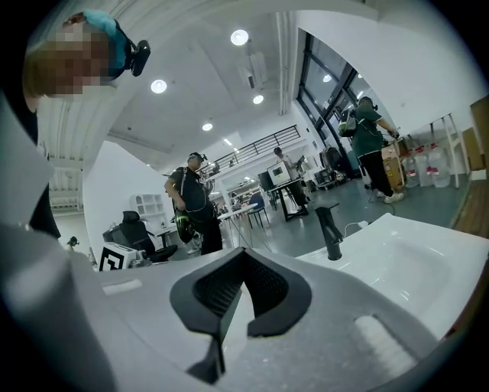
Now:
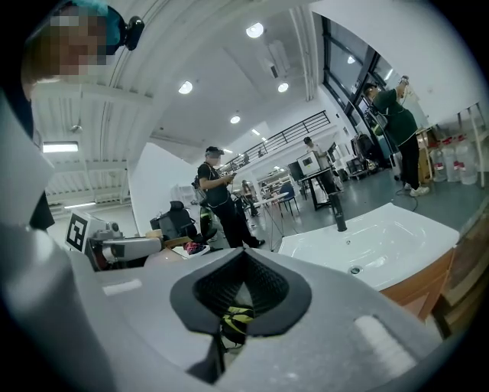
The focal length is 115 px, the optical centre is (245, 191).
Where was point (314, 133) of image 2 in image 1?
[284, 146]
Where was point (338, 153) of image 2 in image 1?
[306, 165]
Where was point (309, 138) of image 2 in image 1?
[279, 149]
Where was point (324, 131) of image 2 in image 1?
[294, 144]
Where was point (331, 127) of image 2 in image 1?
[301, 141]
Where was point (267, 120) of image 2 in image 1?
[240, 131]
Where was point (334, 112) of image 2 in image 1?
[304, 126]
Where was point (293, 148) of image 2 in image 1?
[263, 160]
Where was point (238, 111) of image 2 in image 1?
[212, 118]
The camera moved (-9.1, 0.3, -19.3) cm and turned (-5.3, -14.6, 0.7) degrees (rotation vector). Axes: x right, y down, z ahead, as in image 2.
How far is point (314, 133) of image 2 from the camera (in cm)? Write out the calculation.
In image 1: (284, 146)
Lens distortion: too large to triangulate
Depth ≈ 478.1 cm
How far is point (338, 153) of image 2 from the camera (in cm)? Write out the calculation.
In image 1: (306, 165)
Lens distortion: too large to triangulate
Depth ≈ 463.0 cm
